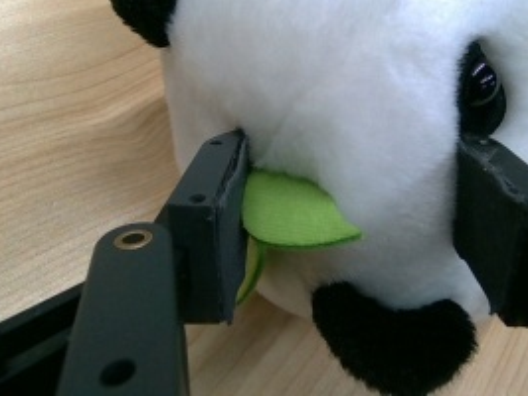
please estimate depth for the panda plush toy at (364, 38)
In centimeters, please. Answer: Its depth is about 8.1cm.
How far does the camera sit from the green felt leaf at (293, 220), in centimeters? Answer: Looks like 8.4cm.
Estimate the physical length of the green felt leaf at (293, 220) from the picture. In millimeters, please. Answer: It measures roughly 21mm.
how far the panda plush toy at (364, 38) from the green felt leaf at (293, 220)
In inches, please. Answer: It's about 1.5in.
